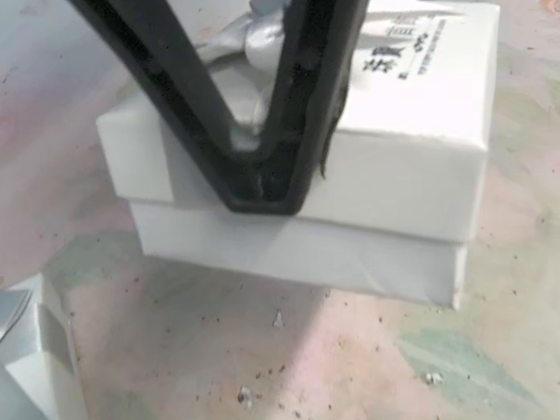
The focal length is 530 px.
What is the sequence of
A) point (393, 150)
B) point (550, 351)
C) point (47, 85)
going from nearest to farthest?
point (393, 150)
point (550, 351)
point (47, 85)

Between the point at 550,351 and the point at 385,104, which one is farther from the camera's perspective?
the point at 550,351

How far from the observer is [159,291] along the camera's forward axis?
0.755 ft

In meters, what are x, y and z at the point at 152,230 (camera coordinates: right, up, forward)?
(-0.031, -0.004, 0.128)

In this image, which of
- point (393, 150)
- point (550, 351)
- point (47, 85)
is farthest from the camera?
point (47, 85)

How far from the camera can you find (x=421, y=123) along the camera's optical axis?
9.9 centimetres

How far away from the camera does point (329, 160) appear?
0.104m

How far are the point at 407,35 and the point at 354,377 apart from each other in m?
0.121

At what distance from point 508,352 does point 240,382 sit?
0.322 feet

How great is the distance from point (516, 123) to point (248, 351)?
0.560 feet

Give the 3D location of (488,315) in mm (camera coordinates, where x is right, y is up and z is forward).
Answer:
(80, -37, 207)

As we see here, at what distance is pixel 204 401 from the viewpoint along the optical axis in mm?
200

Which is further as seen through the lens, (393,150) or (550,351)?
(550,351)

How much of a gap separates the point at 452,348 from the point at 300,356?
0.056 meters

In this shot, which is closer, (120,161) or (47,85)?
(120,161)

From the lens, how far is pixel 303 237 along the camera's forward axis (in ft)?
0.386

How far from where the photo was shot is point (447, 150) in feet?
0.318

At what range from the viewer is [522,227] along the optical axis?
229 millimetres

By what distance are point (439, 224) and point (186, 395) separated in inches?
5.16

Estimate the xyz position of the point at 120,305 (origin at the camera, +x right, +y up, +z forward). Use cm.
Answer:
(-6.7, -3.7, 22.8)

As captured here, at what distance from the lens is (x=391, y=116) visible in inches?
3.96

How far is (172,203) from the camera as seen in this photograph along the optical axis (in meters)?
0.121

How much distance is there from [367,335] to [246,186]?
124 millimetres
